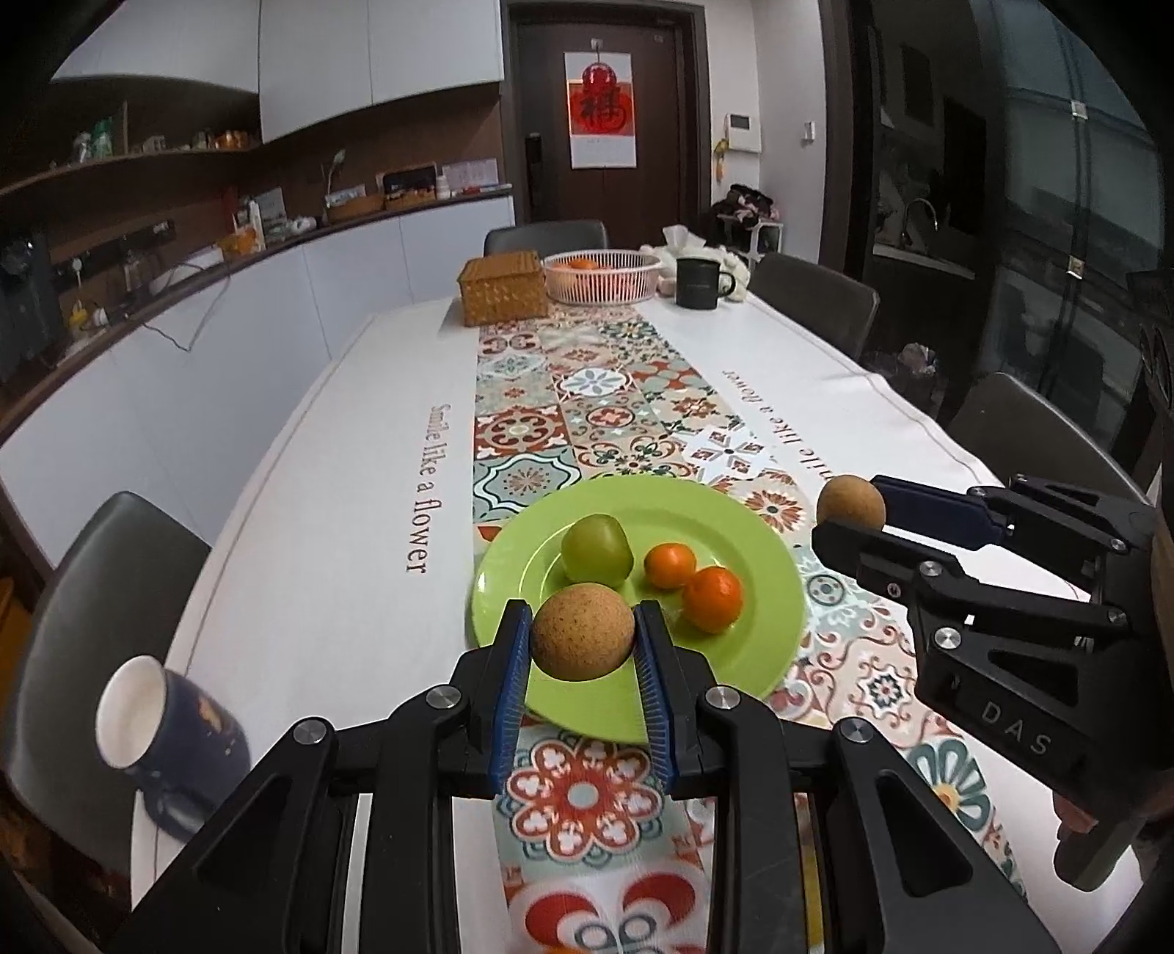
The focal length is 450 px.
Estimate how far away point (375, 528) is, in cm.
37.0
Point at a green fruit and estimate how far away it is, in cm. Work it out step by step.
Location: (596, 550)
Edge pixels: (560, 551), (631, 551)
Span in pixels = 631 - 560 = 71 px
True span ~ 4.4 cm
Distance = focal length * true span / span in pixels = 450 * 4.4 / 71 = 27.9 cm
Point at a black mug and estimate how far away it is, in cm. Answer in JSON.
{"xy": [698, 283], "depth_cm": 76.8}
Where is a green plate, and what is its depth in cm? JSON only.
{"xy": [764, 557], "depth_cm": 30.0}
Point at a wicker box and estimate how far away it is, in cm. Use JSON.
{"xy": [502, 296], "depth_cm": 74.7}
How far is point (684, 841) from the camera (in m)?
0.177
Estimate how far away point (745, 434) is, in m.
0.454
